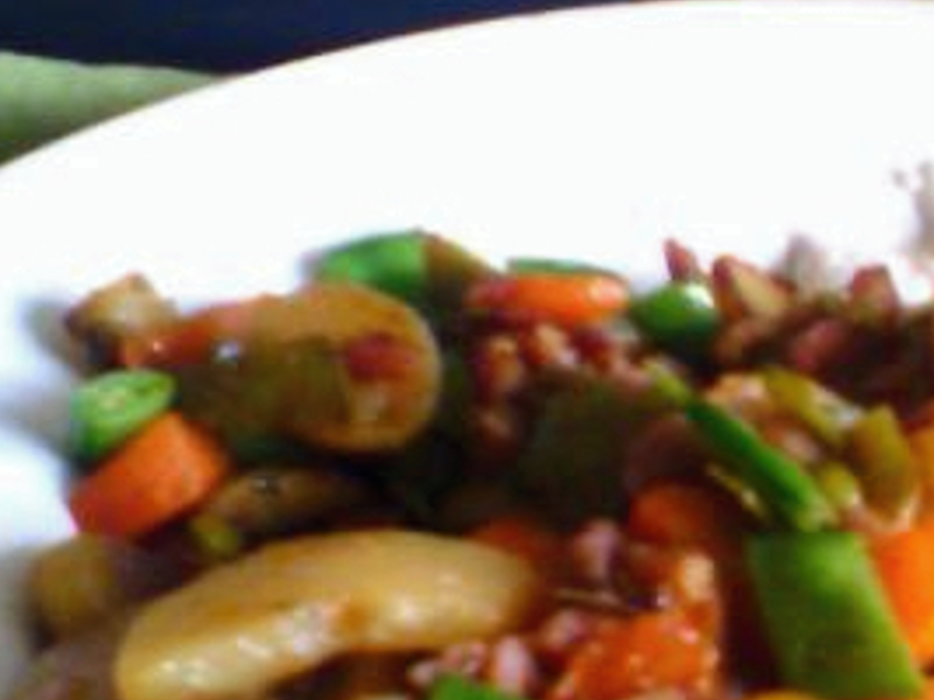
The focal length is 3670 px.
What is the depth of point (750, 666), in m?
0.348
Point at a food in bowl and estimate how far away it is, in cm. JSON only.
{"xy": [834, 680], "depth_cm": 33.6}
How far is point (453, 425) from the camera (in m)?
0.377
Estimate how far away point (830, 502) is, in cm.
34.7
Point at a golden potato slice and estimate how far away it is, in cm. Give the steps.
Pixel: (316, 614)
Opposite edges: (117, 659), (529, 565)
Size in pixels = sqrt((529 - 117)^2 + (659 - 565)^2) = 423 px
Physical size: about 3.8 cm
Distance from the camera = focal length * physical size / size in pixels = 3670 * 3.8 / 423 = 33.0 cm
